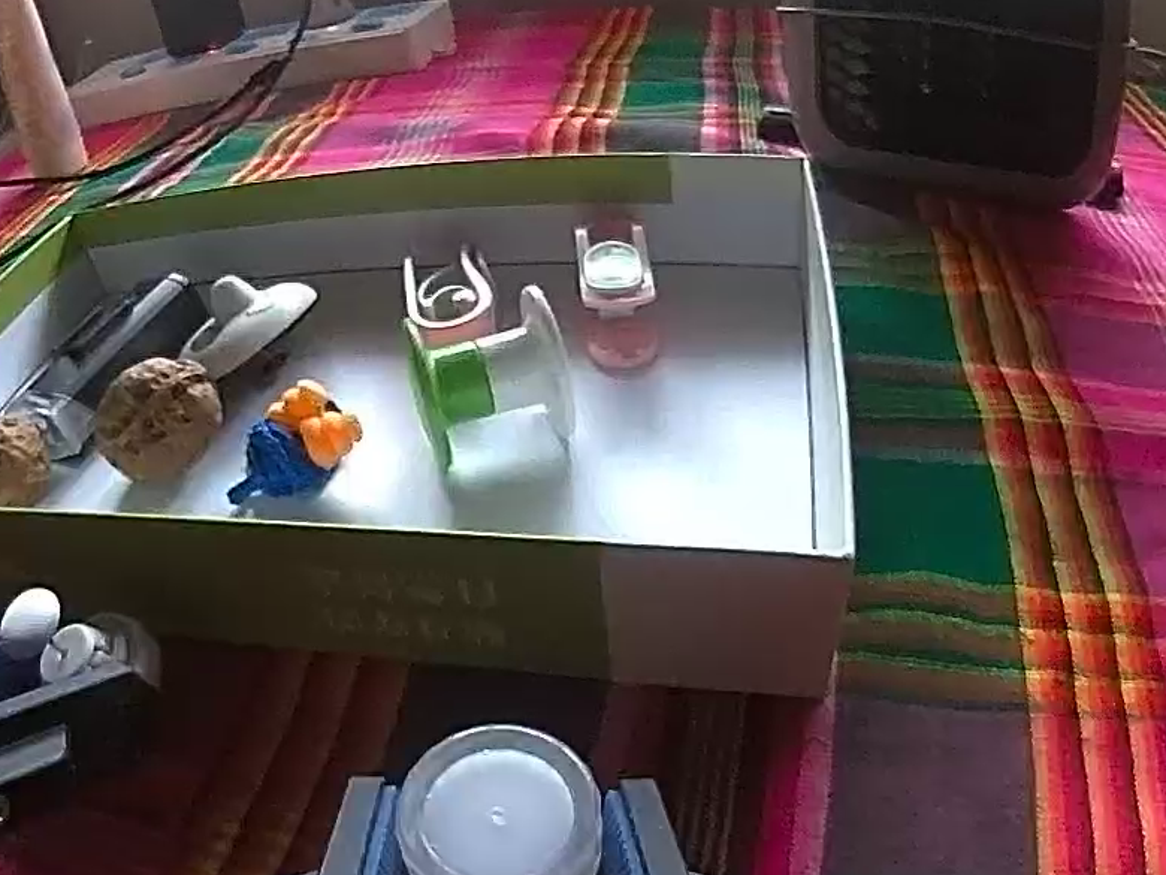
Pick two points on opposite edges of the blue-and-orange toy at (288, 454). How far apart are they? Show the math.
Actual size ≈ 2.0 cm
Edge pixels: (254, 424), (323, 485)
Size in the image = √((323 − 254)² + (485 − 424)²) = 92 px
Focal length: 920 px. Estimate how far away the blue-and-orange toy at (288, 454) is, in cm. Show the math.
Depth = focal length × actual size / size in the image = 920 × 2.0 / 92 = 20.0 cm
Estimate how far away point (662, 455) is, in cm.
19.5
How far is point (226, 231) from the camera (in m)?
0.27
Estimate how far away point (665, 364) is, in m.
0.22
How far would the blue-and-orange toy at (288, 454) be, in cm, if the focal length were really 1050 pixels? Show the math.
Depth = focal length × actual size / size in the image = 1050 × 2.0 / 92 = 22.8 cm
